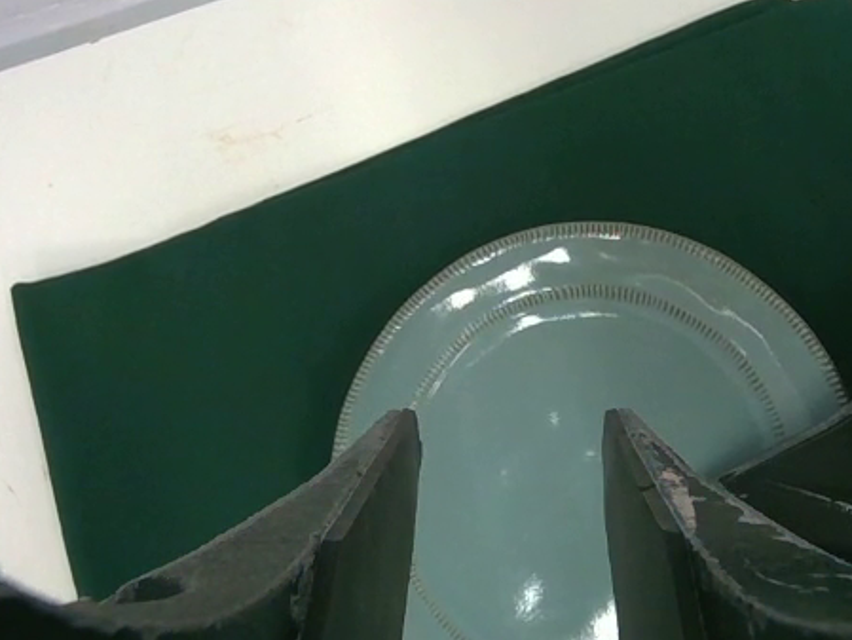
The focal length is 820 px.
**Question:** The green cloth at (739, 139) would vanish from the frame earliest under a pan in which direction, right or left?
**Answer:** left

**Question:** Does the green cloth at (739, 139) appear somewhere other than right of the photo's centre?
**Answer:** no

